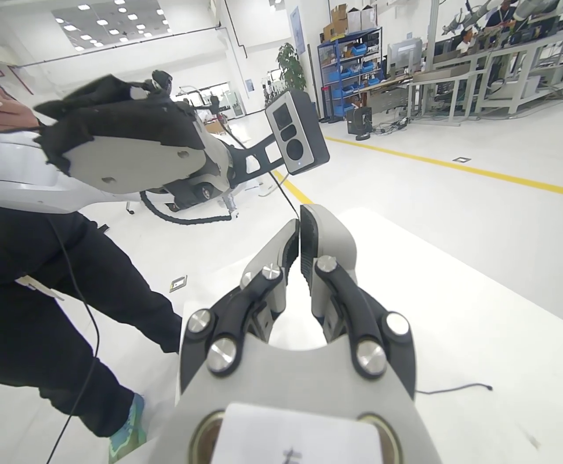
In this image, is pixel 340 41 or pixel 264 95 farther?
pixel 264 95

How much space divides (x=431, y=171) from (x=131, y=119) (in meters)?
2.49

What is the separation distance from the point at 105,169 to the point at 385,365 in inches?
5.64

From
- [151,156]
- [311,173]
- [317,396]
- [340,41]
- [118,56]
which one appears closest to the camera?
[317,396]

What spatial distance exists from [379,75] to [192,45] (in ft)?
16.75

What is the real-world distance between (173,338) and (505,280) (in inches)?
67.79

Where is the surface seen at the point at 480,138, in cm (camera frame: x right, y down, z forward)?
(221.5, -95.8, 238.7)

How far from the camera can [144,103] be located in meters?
0.09

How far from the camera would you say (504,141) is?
7.154 ft

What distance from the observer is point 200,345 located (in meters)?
0.06

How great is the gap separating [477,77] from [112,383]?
4736 mm

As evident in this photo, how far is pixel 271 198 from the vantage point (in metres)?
2.41

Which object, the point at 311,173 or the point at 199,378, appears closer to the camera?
the point at 199,378

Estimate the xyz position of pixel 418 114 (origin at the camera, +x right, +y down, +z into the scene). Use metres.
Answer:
(2.232, -1.918, 3.644)

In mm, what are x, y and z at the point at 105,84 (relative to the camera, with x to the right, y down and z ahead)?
(-78, -53, 79)

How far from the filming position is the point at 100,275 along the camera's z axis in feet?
2.13

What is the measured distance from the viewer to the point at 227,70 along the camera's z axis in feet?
18.89

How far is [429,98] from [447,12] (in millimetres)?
1160

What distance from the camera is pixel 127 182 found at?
0.11 meters

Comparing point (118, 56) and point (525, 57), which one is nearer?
point (525, 57)

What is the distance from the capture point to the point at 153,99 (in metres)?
0.09

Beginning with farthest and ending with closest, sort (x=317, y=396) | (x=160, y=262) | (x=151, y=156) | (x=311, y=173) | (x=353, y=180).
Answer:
(x=311, y=173) → (x=353, y=180) → (x=160, y=262) → (x=151, y=156) → (x=317, y=396)

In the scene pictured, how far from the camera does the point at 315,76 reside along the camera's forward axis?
15.304ft
